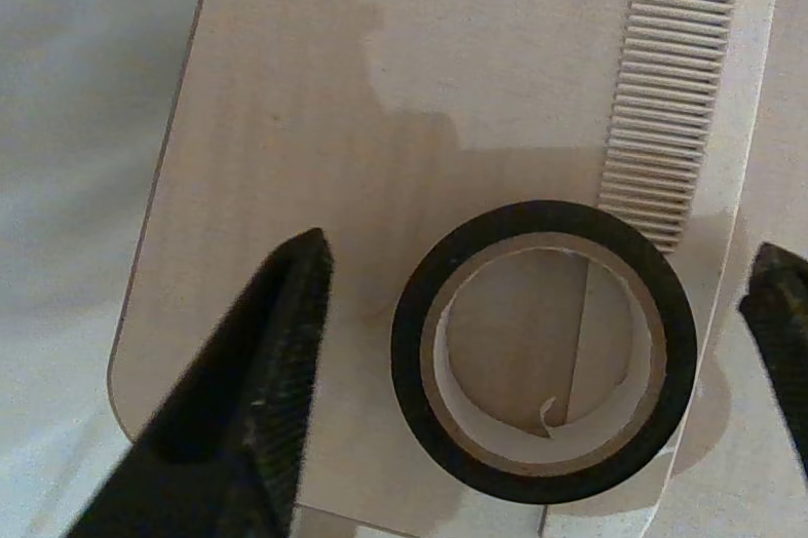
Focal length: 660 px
How wide do my fingers need to spread to hold the black tape roll?
Answer: 0.05 m
depth from camera for the black tape roll
Answer: 0.11 m
